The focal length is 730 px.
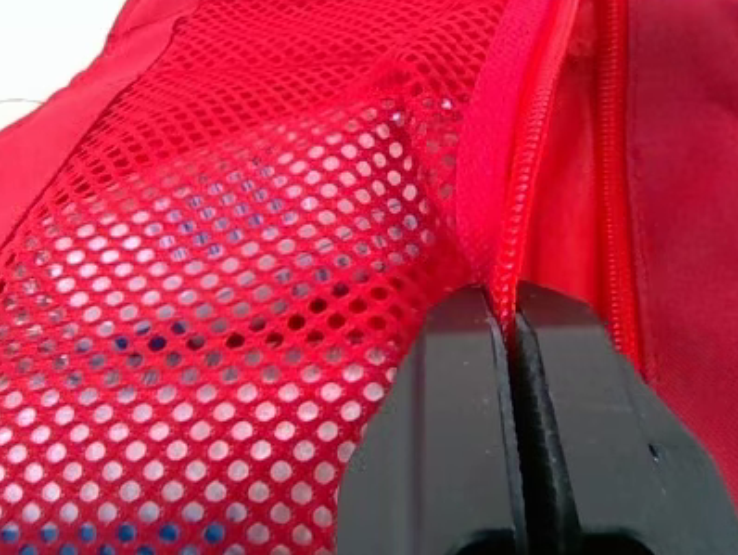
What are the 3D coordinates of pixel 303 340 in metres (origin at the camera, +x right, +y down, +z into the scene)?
(-0.009, 0.009, 0.107)

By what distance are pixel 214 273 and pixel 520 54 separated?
64mm

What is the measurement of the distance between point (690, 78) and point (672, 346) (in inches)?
2.40

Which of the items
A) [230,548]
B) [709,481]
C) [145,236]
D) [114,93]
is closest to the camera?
[709,481]

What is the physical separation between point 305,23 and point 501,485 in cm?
13.7

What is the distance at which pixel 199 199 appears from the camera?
12.5 cm

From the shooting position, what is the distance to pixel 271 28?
17.2cm

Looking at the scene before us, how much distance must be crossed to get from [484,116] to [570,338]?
0.055m

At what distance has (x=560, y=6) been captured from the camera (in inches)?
5.20

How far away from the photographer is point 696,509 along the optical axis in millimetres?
58

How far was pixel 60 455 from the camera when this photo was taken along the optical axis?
0.340ft

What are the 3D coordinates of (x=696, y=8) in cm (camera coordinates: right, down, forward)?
(7.1, -5.9, 15.1)

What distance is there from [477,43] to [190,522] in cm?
9.4

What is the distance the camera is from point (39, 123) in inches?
6.71

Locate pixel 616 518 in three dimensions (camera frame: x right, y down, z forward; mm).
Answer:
(19, 19, 57)

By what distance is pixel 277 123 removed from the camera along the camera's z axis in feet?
0.455

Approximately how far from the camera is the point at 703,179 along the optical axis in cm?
12.9

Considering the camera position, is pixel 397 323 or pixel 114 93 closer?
pixel 397 323

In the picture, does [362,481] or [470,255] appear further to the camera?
[470,255]

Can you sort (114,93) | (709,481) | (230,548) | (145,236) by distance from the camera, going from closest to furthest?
(709,481) < (230,548) < (145,236) < (114,93)

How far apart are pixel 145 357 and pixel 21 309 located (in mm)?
27

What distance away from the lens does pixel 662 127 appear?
134 millimetres

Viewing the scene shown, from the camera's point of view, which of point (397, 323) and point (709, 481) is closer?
point (709, 481)
